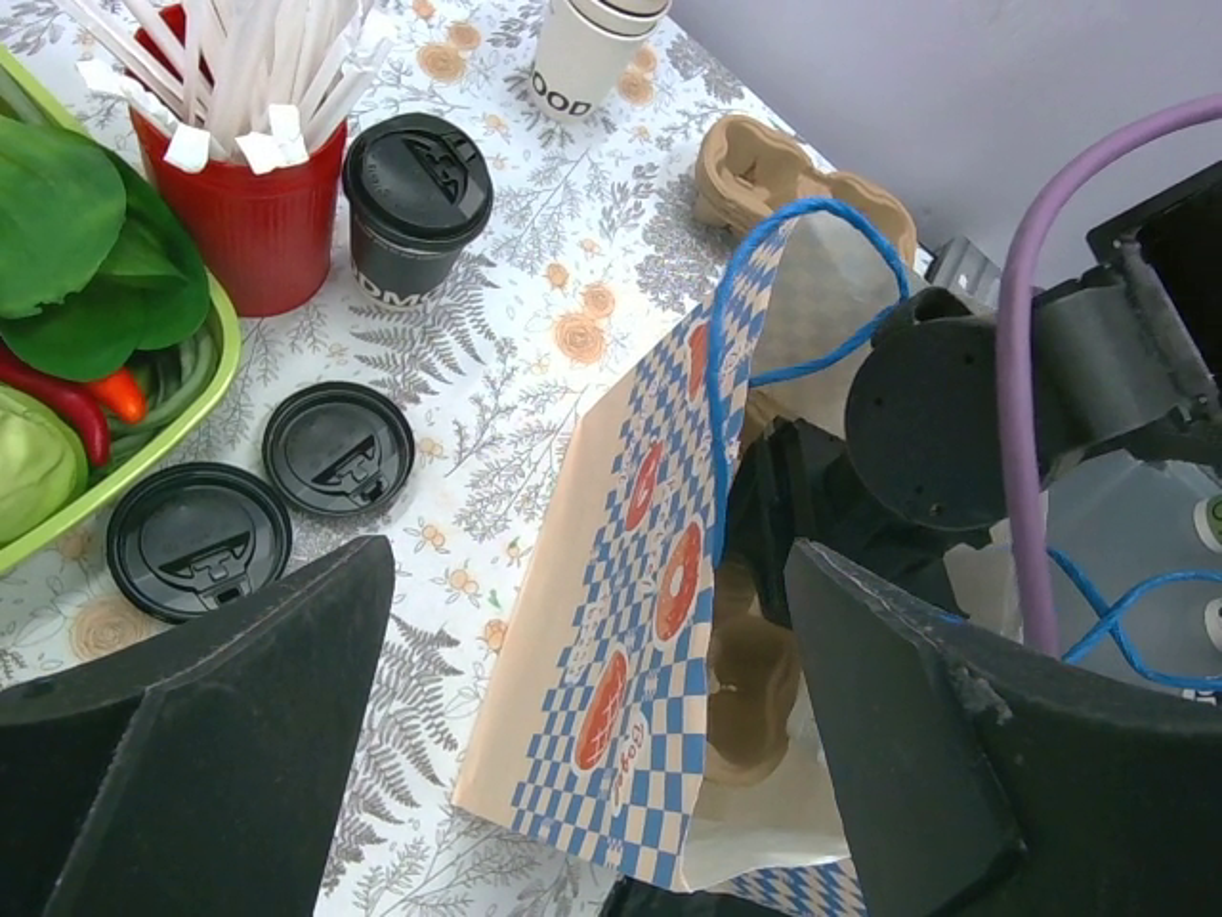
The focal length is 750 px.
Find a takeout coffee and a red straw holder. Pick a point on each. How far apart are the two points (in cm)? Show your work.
Takeout coffee: at (419, 201), depth: about 43.8 cm
Red straw holder: at (249, 211), depth: about 39.2 cm
Difference across the image: about 8.2 cm
Depth difference = 43.8 - 39.2 = 4.6 cm
Straight-line distance = sqrt(difference across the image^2 + depth difference^2) = sqrt(8.2^2 + 4.6^2) = 9.4 cm
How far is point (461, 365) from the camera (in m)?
0.544
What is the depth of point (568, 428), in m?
0.562
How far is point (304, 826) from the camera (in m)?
0.107
